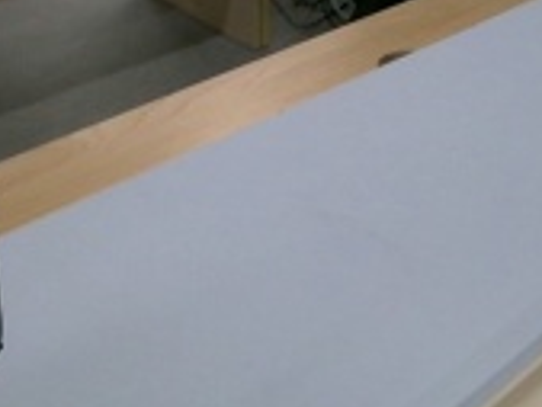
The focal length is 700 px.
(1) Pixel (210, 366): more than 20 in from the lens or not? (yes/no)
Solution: No.
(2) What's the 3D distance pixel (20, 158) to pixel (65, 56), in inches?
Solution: 52.8 in.
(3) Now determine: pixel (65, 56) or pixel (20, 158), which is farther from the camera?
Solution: Pixel (65, 56).
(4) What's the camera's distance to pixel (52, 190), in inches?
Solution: 16.6 in.
